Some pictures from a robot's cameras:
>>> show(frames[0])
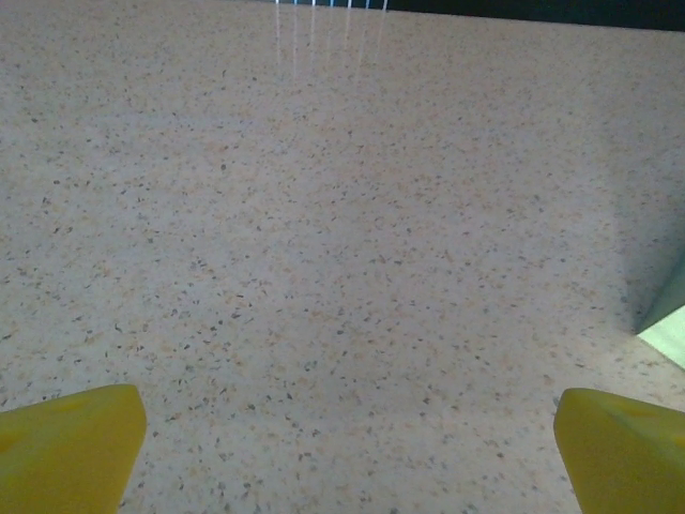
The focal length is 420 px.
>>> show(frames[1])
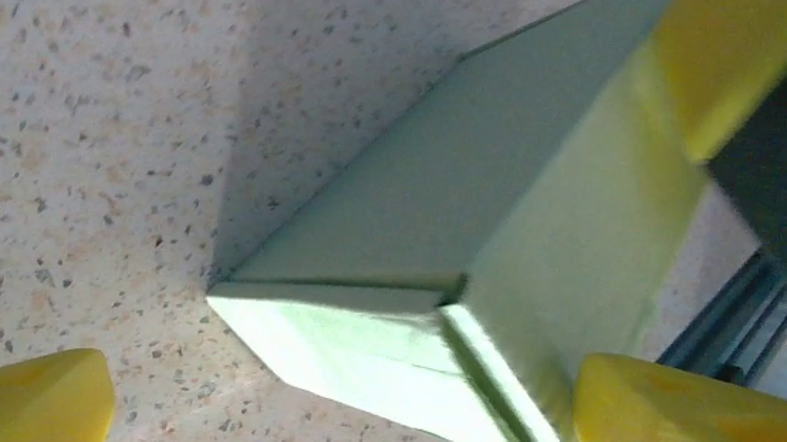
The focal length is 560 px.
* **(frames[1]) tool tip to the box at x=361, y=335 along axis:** 18 mm
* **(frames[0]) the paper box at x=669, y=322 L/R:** right
